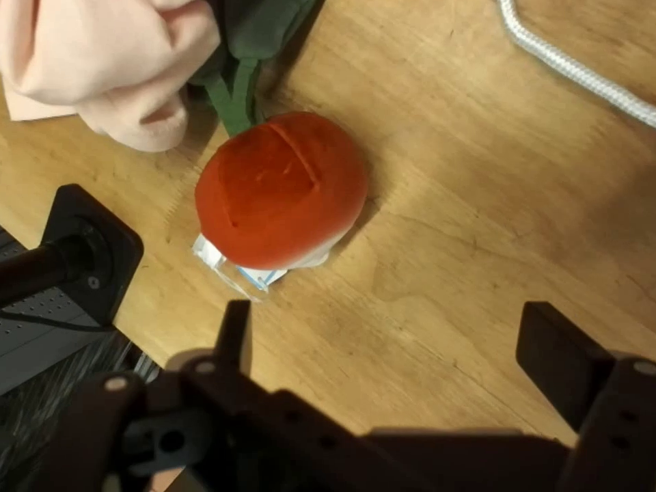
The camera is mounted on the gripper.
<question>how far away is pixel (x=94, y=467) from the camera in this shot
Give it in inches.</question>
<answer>3.2 in</answer>
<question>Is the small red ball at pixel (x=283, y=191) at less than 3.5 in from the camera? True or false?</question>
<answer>false</answer>
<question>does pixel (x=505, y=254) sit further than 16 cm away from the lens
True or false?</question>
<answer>true</answer>
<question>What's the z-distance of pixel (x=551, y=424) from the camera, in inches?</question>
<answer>10.5 in</answer>
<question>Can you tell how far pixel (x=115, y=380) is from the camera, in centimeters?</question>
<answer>10.3 cm</answer>
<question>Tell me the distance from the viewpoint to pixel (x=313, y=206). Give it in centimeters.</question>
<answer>21.0 cm</answer>
